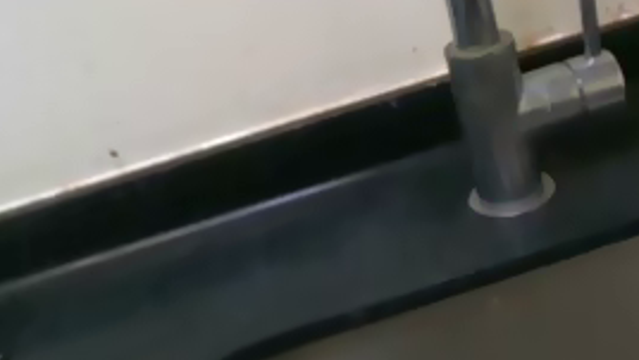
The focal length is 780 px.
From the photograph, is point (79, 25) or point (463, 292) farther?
point (79, 25)

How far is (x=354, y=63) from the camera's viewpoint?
489 mm

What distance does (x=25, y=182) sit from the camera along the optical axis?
20.07 inches

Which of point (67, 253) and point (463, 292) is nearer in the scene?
point (463, 292)

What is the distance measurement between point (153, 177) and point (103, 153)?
1.51 inches

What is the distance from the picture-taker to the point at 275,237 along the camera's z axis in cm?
46.7

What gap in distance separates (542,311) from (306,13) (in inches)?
8.84

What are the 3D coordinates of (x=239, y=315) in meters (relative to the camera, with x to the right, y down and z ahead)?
(-0.039, 0.069, 0.409)

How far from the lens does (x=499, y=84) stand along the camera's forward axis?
0.382 metres

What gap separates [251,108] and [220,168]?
1.66 inches

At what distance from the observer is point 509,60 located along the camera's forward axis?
381 mm

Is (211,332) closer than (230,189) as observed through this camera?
Yes

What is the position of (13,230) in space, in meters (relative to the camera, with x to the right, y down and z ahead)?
(-0.187, 0.030, 0.503)

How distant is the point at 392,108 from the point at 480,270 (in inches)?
5.51

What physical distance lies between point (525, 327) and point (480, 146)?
0.095m

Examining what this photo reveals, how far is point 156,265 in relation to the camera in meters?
0.480

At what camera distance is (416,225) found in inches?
16.89

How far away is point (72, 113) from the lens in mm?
494

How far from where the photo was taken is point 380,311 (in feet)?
1.239

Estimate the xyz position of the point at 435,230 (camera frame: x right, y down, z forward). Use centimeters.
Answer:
(6.3, 2.7, 41.9)

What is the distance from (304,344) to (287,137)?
151 millimetres
